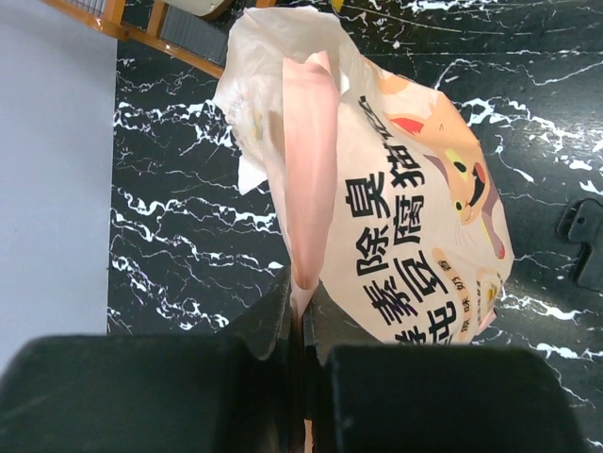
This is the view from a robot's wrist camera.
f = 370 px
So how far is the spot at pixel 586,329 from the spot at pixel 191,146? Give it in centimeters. 48.0 cm
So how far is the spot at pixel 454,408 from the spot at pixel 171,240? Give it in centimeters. 55.2 cm
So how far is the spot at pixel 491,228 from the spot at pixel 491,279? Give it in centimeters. 3.8 cm
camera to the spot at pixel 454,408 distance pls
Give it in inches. 1.2 in
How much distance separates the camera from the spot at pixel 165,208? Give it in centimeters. 54.3 cm
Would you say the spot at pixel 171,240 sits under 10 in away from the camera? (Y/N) N
